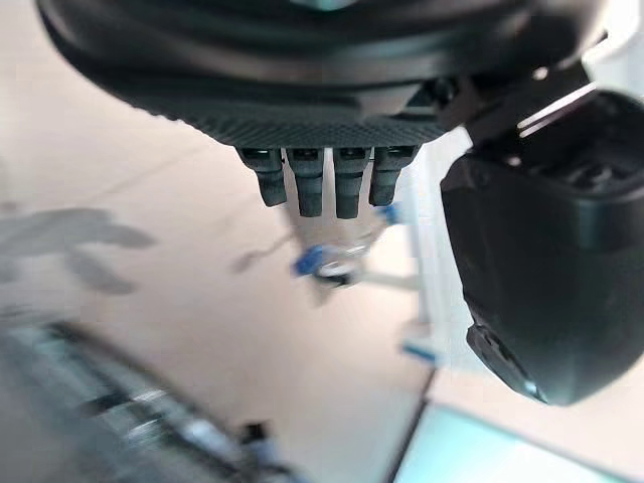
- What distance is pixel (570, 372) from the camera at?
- 6.3 centimeters from the camera.
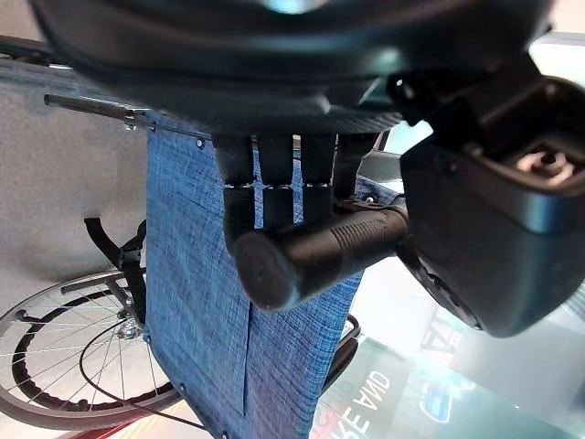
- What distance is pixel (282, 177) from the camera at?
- 12.2 centimeters from the camera.
